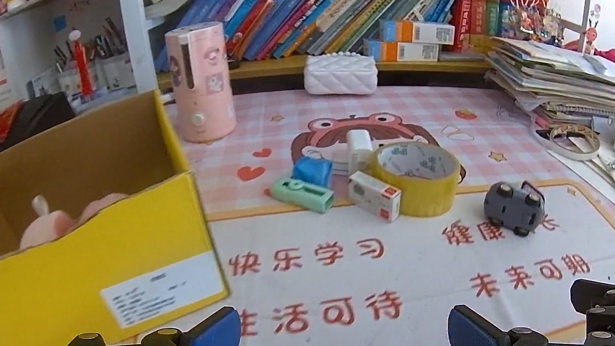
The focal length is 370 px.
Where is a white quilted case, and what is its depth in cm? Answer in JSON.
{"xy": [340, 73], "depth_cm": 57.8}
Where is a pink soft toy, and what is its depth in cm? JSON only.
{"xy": [58, 222], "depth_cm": 23.0}
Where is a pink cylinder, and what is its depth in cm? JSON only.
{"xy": [200, 80], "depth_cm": 43.1}
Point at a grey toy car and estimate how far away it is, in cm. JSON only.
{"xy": [513, 208], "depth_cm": 33.0}
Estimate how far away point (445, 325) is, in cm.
26.2
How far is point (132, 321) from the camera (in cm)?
23.7
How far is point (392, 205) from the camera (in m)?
0.340
